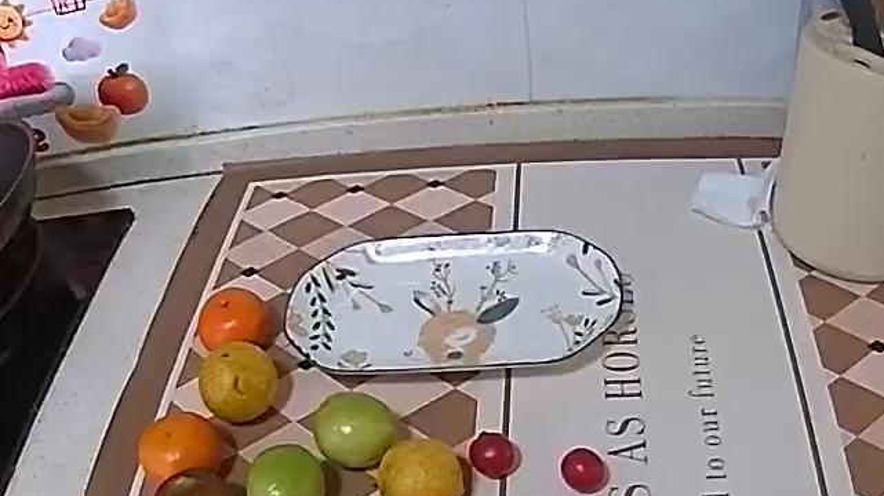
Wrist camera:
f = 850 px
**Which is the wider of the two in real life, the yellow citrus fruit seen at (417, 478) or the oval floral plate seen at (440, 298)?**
oval floral plate

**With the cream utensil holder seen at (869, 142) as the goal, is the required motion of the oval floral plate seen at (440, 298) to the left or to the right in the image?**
right

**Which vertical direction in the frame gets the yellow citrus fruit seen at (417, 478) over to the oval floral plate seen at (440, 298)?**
up

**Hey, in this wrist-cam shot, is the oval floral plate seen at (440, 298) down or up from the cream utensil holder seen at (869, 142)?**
down

